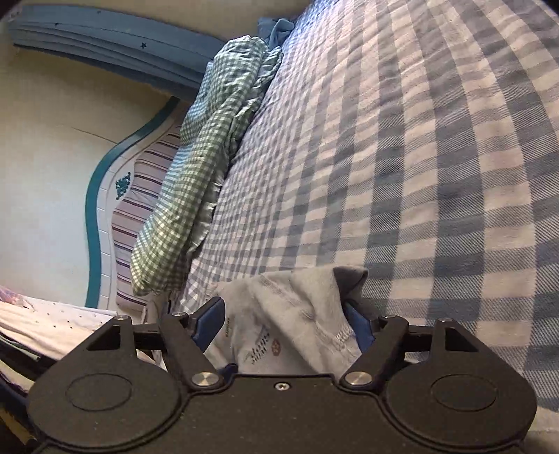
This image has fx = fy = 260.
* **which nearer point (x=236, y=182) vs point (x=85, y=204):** point (x=236, y=182)
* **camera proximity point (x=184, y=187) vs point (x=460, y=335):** point (x=460, y=335)
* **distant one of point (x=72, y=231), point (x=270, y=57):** point (x=72, y=231)
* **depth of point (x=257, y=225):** 40.0 cm
